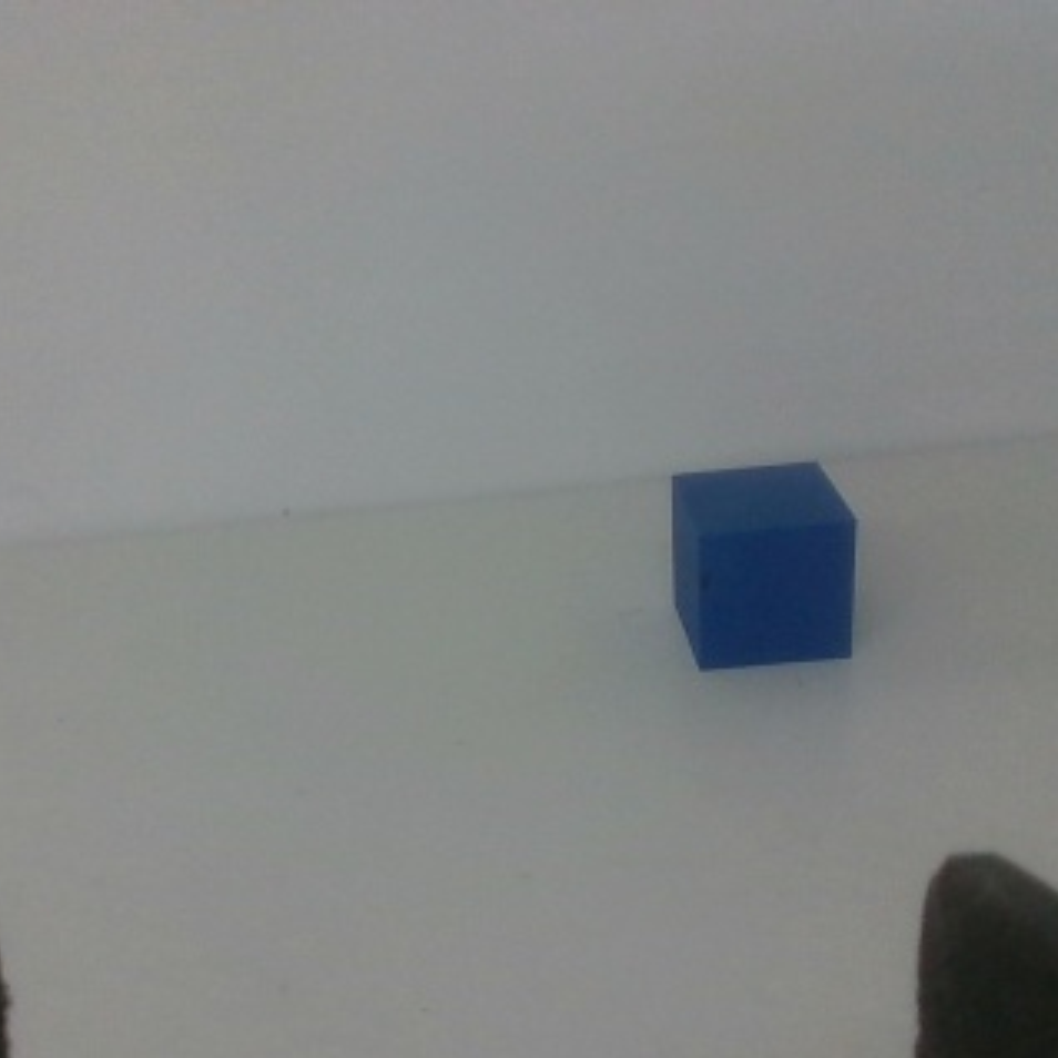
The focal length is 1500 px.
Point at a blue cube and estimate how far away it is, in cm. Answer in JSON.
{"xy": [763, 520], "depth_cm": 47.9}
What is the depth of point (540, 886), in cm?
40.4
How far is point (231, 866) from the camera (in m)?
0.42
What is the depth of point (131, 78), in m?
0.56
